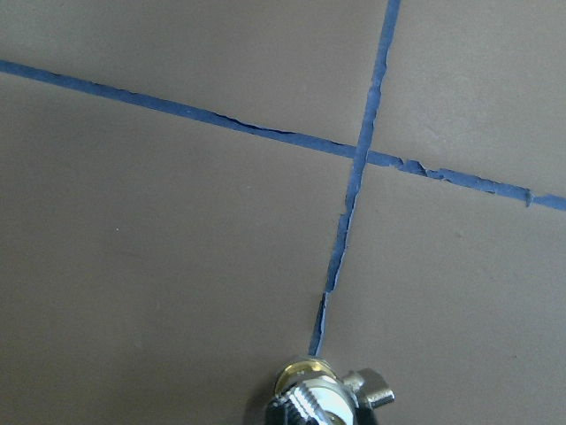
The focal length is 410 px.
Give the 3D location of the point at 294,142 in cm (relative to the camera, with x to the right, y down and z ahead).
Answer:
(0.8, -5.2, 31.1)

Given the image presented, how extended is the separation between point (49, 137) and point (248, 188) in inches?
6.25

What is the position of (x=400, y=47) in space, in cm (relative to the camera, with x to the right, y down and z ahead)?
(9.4, -13.2, 33.0)

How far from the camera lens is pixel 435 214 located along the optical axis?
29.8 cm

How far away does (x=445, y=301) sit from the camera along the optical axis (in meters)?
0.284

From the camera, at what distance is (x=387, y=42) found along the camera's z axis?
1.087ft

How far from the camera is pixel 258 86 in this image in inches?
12.68

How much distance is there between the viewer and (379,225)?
29.6 cm

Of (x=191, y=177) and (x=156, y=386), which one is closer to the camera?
(x=156, y=386)

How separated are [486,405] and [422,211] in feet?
0.445

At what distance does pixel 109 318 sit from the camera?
0.281m

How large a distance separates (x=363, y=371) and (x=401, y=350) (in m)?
0.029

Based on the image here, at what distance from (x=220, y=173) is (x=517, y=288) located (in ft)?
0.745

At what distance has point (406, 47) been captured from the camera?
33.0 centimetres

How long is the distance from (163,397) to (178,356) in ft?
0.090

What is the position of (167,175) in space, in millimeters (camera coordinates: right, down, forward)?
(-87, -26, 305)

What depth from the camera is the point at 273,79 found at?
1.062 ft

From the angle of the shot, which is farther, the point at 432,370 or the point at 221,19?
the point at 221,19

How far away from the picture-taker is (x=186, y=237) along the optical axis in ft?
0.964

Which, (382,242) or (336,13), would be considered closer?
(382,242)

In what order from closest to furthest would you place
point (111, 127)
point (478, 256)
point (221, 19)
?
point (478, 256), point (111, 127), point (221, 19)

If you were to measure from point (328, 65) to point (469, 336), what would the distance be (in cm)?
22.5

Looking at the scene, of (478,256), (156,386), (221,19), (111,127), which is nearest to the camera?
(156,386)
